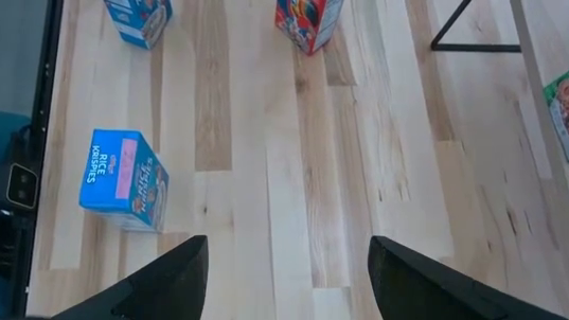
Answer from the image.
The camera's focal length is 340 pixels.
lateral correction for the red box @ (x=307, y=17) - Right
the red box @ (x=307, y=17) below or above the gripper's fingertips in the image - Above
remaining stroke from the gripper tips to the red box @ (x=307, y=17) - 0.378 m
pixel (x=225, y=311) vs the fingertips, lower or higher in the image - Lower
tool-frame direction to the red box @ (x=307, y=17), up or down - Up
